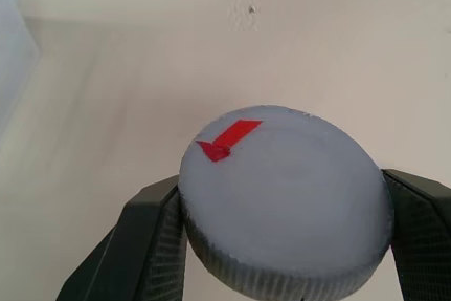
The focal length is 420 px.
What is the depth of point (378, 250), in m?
0.08
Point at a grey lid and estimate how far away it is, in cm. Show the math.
Location: (289, 214)
Edge pixels: (183, 205), (390, 205)
Apparent size = 390 - 183 = 207 px
Actual size ≈ 4.5 cm
Distance = focal length * actual size / apparent size = 420 * 4.5 / 207 = 9.1 cm
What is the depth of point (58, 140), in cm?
21.5
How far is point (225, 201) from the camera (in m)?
0.09
